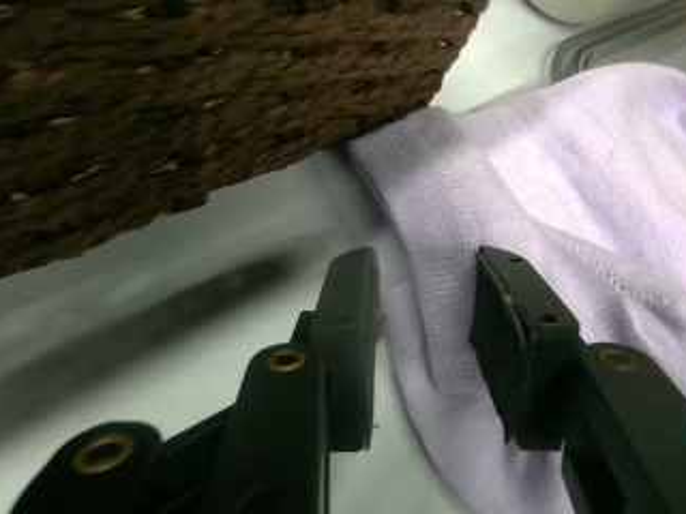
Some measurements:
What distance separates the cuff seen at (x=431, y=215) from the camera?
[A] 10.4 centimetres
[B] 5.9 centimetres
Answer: [A]
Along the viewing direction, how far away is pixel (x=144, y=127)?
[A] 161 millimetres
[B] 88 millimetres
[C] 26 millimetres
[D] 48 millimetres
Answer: [B]
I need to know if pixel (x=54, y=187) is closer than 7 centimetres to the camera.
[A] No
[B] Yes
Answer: [A]
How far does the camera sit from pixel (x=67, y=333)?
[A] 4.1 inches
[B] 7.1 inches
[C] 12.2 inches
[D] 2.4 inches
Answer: [A]
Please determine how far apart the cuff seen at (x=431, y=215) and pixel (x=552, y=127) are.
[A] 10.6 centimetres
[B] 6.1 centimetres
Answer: [B]
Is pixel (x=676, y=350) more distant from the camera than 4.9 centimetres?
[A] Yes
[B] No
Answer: [A]
